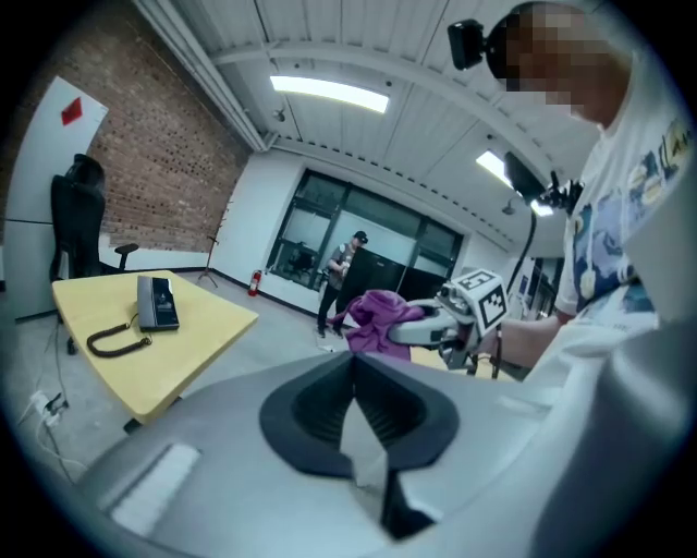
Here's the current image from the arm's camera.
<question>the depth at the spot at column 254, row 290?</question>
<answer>244.3 cm or so.</answer>
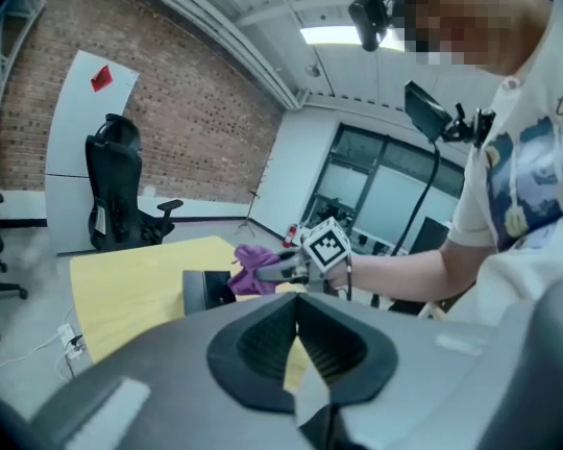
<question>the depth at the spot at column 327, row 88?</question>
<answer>202.3 cm or so.</answer>
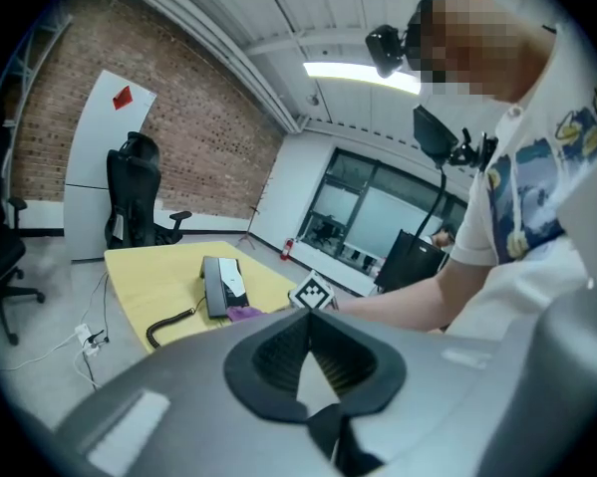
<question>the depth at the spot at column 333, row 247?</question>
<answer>292.6 cm or so.</answer>
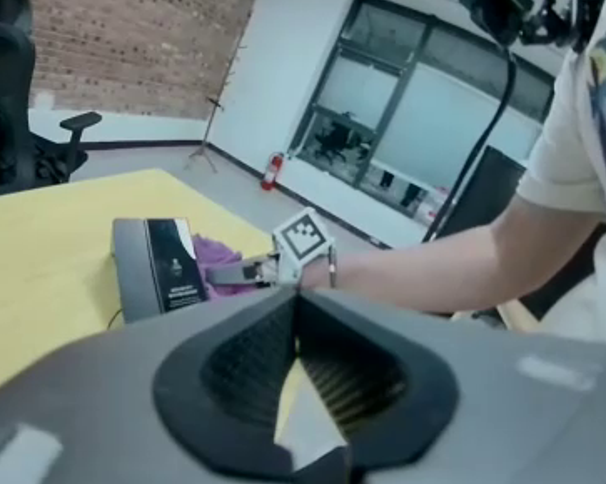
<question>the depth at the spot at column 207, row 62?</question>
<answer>212.2 cm or so.</answer>
